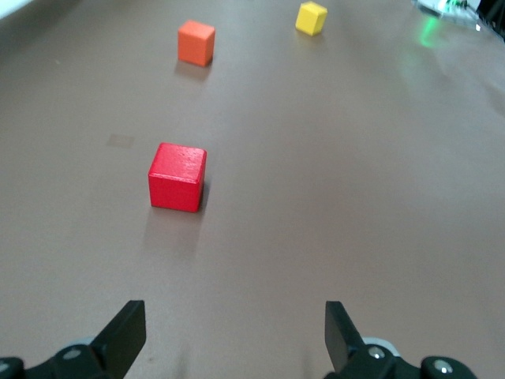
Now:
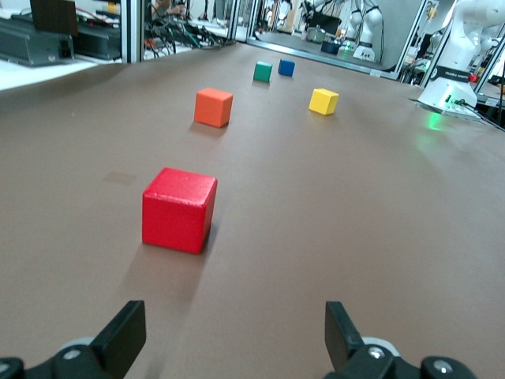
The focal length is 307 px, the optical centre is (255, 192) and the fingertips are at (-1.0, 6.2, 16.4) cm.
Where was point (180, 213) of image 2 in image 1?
[179, 187]
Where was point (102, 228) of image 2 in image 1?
[117, 196]
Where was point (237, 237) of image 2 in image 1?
[226, 193]
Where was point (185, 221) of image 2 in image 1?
[183, 192]
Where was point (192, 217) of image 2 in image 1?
[188, 190]
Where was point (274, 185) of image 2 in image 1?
[258, 135]
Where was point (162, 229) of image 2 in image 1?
[166, 197]
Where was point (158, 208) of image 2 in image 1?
[161, 184]
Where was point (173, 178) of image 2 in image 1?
[170, 156]
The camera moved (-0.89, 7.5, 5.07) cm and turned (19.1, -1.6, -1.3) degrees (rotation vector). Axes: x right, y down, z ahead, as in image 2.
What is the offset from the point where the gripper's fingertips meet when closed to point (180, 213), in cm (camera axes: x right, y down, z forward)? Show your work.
Same point in image 1: (179, 187)
Lens distortion: small
With the camera's turn undone = (179, 187) rotated by (-19.1, 1.6, 1.3) degrees = (183, 291)
Shift in y = 291 - 213 = 78 px
Pixels from centre = 291 - 192 = 99 px
Depth = (focal length * move down - pixels from centre * move ahead) / shift = (307 * 7.5 - 99 * 5.07) / 78 = (2302.5 - 501.93) / 78 = 1800.57 / 78 = 23.1 cm
Right of the camera = (x - centre x) * depth / focal length = (180 - 255) * 23.1 / 307 = -5.6 cm
Down from the camera = (y - centre y) * depth / focal length = (213 - 192) * 23.1 / 307 = 1.6 cm
From the fingertips = (right, down, depth) - fingertips = (-5.6, 1.6, 23.1) - (-1.0, 6.2, 16.4) = (-4.6, -4.6, 6.7) cm
Between the fingers? no
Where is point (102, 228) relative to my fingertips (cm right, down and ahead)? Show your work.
Same point in image 1: (117, 196)
Lens distortion: small
With the camera's turn undone = (117, 196) rotated by (-19.1, 1.6, 1.3) degrees = (118, 299)
Shift in y = 299 - 228 = 71 px
Pixels from centre = 299 - 192 = 107 px
Depth = (focal length * move down - pixels from centre * move ahead) / shift = (307 * 7.5 - 107 * 5.07) / 71 = (2302.5 - 542.49) / 71 = 1760.01 / 71 = 24.8 cm
Right of the camera = (x - centre x) * depth / focal length = (102 - 255) * 24.8 / 307 = -12.4 cm
Down from the camera = (y - centre y) * depth / focal length = (228 - 192) * 24.8 / 307 = 2.9 cm
From the fingertips = (right, down, depth) - fingertips = (-12.4, 2.9, 24.8) - (-1.0, 6.2, 16.4) = (-11.4, -3.3, 8.4) cm
Between the fingers? no
